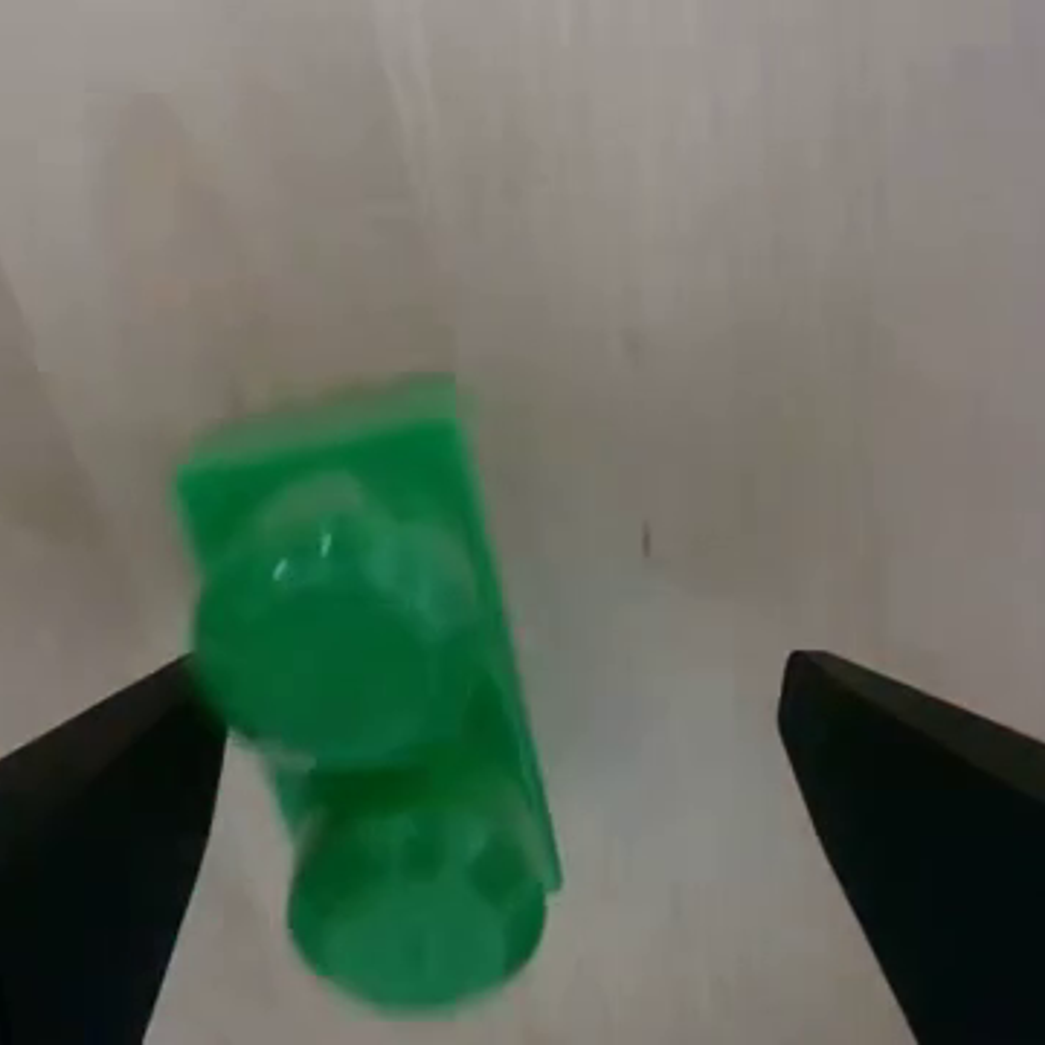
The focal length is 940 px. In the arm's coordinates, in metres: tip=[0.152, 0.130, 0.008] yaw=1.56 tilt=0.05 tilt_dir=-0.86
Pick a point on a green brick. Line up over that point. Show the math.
Green brick: pixel (349, 738)
Going straight down, the gripper lands at: (503, 684)
Offset right in the picture: about -0.016 m
Offset up in the picture: about 0.008 m (measured parallel to the ground, though from here the point appears below the landing spot)
Picture right, in the arm's axes = (cos(yaw), sin(yaw)) = (cos(1.56), sin(1.56)) = (0.011, 1.000)
Picture up, in the arm's axes = (-sin(yaw), cos(yaw)) = (-1.000, 0.011)
Move = offset right * picture right + offset up * picture up = -0.016 * (0.011, 1.000) + 0.008 * (-1.000, 0.011) = (-0.008, -0.016) m
New position = tip + move = (0.152, 0.130) + (-0.008, -0.016) = (0.144, 0.114) m
Distance to move = sqrt((-0.008)^2 + (-0.016)^2) = 0.018 m
Lined up to begin with (within 0.02 m)? 0.018 < 0.02, so yes
